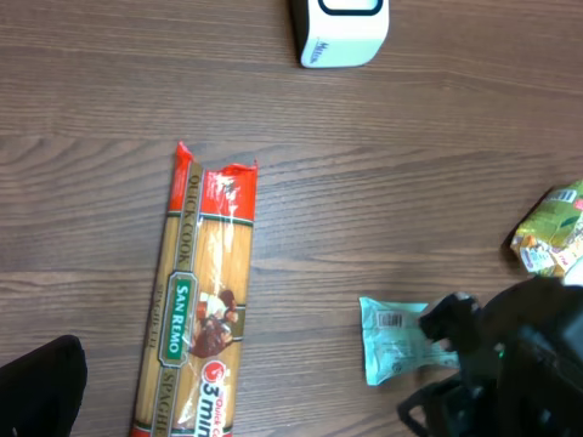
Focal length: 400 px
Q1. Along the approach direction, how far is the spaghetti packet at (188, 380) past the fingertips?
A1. Projected onto the approach axis, the distance from the fingertips to the spaghetti packet at (188, 380) comes to 0.164 metres.

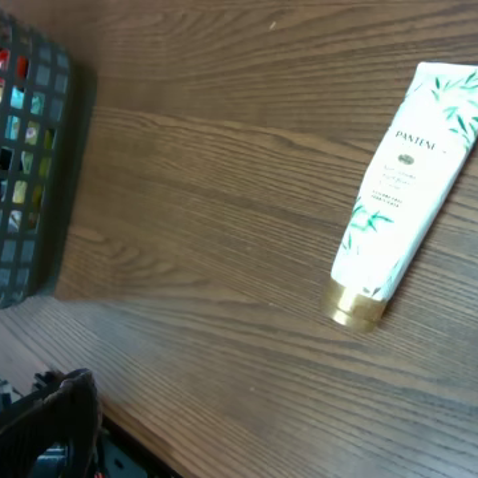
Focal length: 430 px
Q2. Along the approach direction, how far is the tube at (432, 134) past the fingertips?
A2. Projected onto the approach axis, the distance from the fingertips to the tube at (432, 134) comes to 0.244 metres.

